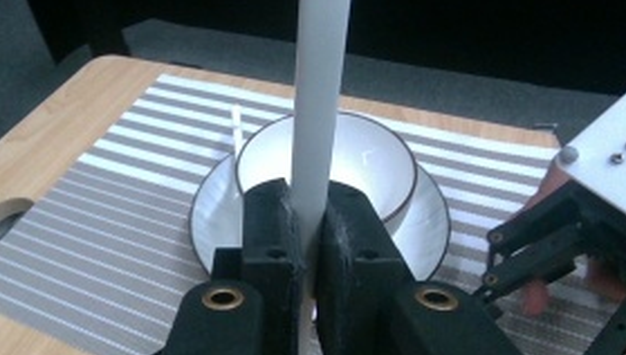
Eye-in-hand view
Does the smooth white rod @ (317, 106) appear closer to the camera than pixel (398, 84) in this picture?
yes
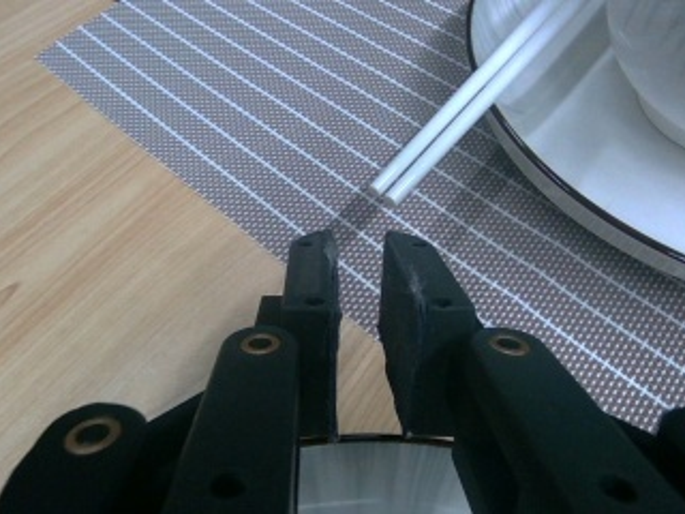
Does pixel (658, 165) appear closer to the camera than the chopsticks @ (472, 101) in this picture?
no
